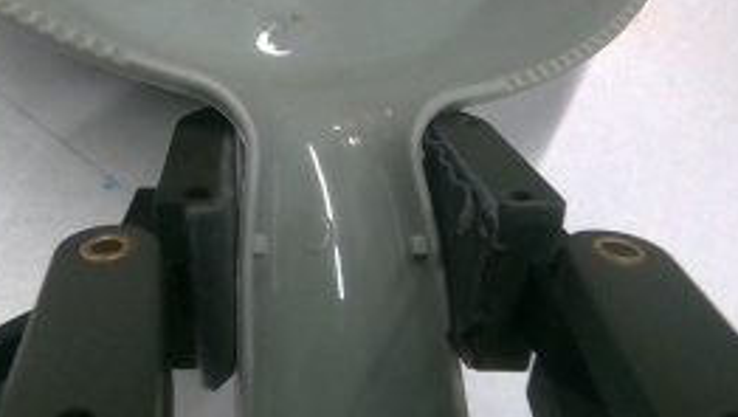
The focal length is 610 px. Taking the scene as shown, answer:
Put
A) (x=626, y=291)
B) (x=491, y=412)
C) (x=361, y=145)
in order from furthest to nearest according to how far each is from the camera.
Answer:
(x=491, y=412), (x=361, y=145), (x=626, y=291)

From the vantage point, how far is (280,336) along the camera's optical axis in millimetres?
87

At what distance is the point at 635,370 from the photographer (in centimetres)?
6.3

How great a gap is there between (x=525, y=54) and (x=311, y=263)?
6.3cm

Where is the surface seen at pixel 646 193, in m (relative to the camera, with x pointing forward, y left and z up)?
(0.157, -0.066, 0.004)

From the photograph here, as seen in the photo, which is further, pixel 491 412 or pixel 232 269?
pixel 491 412

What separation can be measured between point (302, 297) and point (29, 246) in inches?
2.24

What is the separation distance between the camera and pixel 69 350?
0.189 ft

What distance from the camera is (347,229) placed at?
0.094 m

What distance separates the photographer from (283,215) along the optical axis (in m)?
0.094

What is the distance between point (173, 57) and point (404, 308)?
0.067 meters

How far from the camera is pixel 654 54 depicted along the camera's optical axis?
0.170m

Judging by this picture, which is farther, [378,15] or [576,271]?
[378,15]

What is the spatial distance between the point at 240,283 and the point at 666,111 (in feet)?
0.416

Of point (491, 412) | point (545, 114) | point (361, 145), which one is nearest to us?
point (361, 145)

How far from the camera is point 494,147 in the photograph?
96mm

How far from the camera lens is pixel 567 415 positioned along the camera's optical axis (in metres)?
0.077

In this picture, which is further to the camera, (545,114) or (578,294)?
(545,114)

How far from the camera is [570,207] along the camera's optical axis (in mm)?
148

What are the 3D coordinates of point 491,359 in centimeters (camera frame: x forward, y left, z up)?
(9.0, -1.7, -2.1)

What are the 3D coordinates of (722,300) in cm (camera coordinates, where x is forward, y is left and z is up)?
(15.6, -8.2, -2.2)
